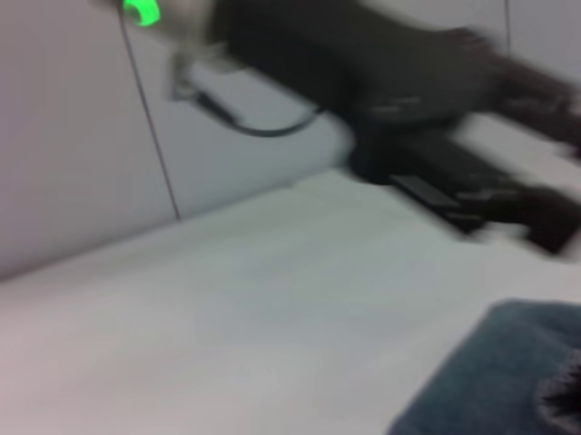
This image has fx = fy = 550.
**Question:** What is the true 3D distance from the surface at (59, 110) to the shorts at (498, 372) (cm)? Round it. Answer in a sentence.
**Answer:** The distance of the surface at (59, 110) from the shorts at (498, 372) is about 63 cm.

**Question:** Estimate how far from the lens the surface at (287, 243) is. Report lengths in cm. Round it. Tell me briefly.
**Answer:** The surface at (287, 243) sits 68 cm from the camera.

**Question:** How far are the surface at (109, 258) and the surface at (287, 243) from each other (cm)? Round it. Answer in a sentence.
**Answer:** The real-world distance between the surface at (109, 258) and the surface at (287, 243) is approximately 26 cm.

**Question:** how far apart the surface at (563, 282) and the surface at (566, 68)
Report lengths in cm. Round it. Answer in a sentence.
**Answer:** The actual distance between the surface at (563, 282) and the surface at (566, 68) is close to 77 cm.

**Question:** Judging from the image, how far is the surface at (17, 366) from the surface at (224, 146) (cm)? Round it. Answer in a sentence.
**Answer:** The distance of the surface at (17, 366) from the surface at (224, 146) is about 44 cm.

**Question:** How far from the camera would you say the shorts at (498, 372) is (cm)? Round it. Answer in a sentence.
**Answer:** From the viewpoint of this photo, the shorts at (498, 372) are 32 cm away.

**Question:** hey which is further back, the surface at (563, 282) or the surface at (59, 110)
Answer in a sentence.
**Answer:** In this photo, of the surface at (563, 282) and the surface at (59, 110), the more distant one is the surface at (59, 110).

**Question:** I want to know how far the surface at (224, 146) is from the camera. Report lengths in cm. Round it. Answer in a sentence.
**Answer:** The camera sees the surface at (224, 146) at a depth of 85 cm.

